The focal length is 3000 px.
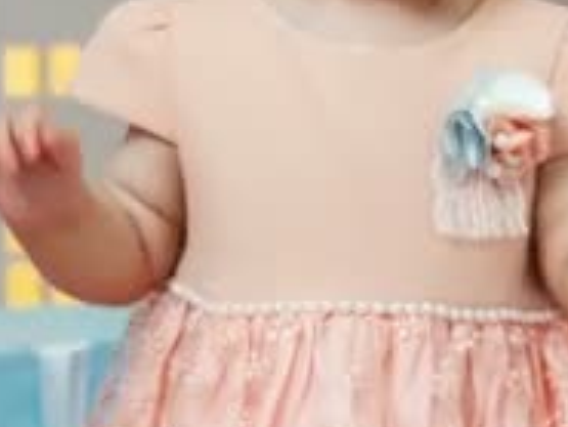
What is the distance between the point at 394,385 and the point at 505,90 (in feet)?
0.51

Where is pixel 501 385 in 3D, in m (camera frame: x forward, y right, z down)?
(1.48, 0.11, 0.08)

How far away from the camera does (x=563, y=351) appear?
1.52m

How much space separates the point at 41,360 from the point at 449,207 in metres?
0.72

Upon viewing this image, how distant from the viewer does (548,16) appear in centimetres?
156

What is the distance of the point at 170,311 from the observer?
60.5 inches

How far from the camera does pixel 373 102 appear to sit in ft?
4.98

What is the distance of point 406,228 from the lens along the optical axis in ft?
4.93

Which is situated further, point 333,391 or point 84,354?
point 84,354

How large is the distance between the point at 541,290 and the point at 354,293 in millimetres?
108

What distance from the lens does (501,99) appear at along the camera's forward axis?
4.88 feet

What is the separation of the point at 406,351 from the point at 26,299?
1254 millimetres

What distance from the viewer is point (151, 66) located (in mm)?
1550

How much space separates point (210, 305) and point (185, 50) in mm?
134

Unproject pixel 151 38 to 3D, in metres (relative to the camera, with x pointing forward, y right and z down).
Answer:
(1.55, -0.07, -0.09)

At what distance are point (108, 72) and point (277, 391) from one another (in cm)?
20

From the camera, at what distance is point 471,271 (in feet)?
4.93

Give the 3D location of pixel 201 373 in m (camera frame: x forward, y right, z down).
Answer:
(1.49, -0.04, 0.08)

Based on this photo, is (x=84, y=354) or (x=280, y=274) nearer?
(x=280, y=274)

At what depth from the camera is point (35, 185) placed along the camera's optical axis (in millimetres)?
1464
